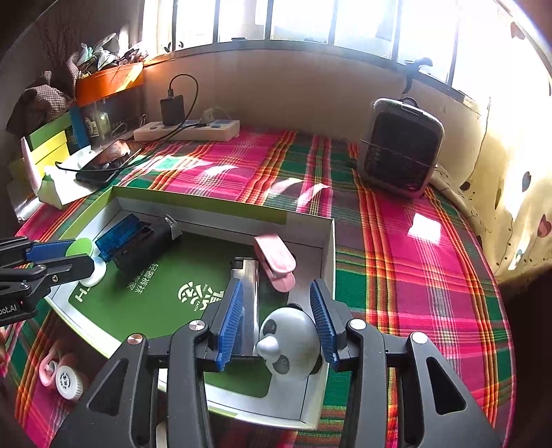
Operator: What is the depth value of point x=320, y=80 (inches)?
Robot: Roughly 14.3 inches from the viewpoint.
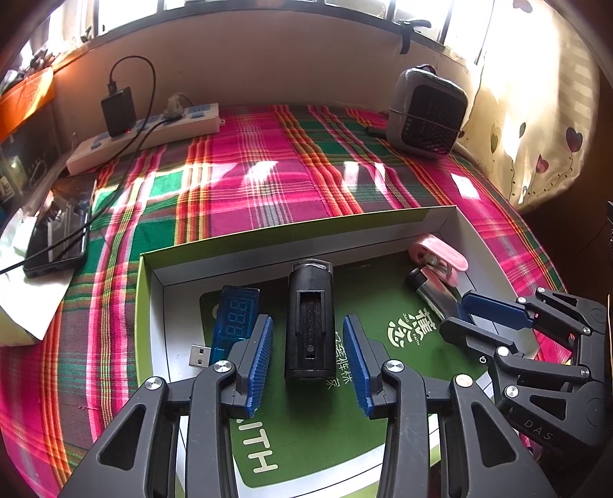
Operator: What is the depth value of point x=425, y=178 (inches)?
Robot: Roughly 10.6 inches from the viewpoint.
